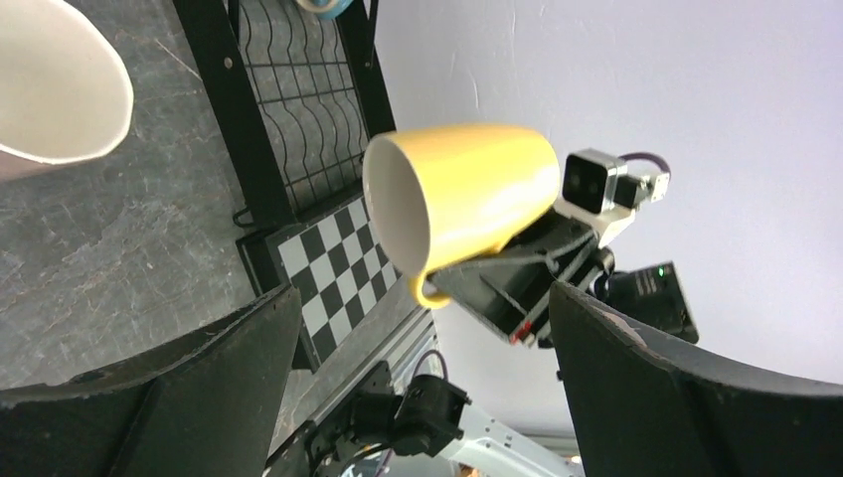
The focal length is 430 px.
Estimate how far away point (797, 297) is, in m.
0.639
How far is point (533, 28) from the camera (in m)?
0.660
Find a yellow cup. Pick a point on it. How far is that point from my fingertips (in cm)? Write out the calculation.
Where the fingertips would meet: at (422, 293), depth ≈ 14.9 cm
Yellow cup: at (460, 181), depth ≈ 21.9 cm
Ahead = object depth − fingertip depth = 21.9 − 14.9 = 7.0 cm
Right of the fingertips ≈ 1.8 cm
Down from the fingertips ≈ -4.8 cm
Distance = √(ahead² + right² + down²) = √(7.0² + 1.8² + (-4.8)²) = 8.7 cm
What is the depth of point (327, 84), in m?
0.565
